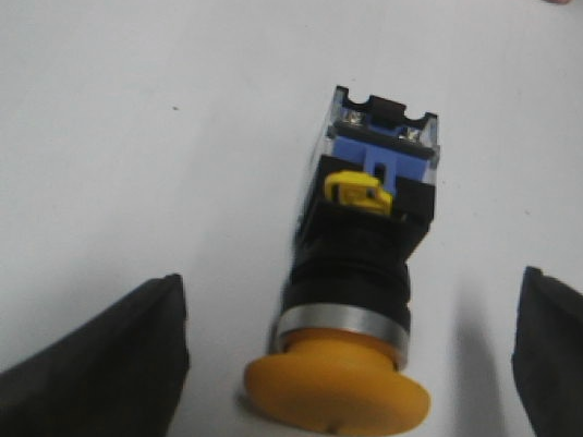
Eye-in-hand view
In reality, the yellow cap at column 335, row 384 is 4cm wide.
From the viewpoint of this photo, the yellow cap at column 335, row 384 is 10cm away.
